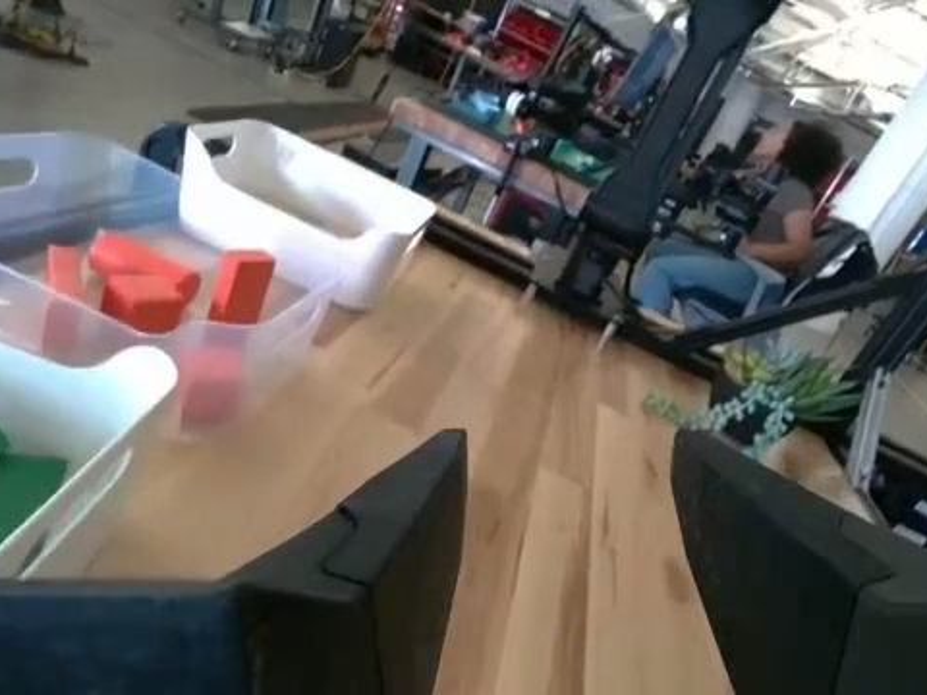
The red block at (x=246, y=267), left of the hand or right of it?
left

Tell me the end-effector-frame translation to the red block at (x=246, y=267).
left 0.185 m, then down 0.027 m, then forward 0.288 m

